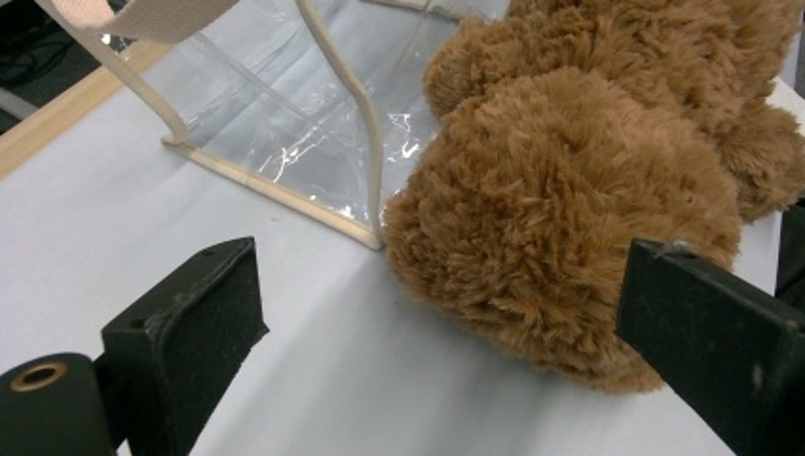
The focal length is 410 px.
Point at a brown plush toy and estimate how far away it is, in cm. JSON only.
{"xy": [614, 141], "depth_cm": 13.2}
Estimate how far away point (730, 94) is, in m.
0.157
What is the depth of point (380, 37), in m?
0.376
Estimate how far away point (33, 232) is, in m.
0.288
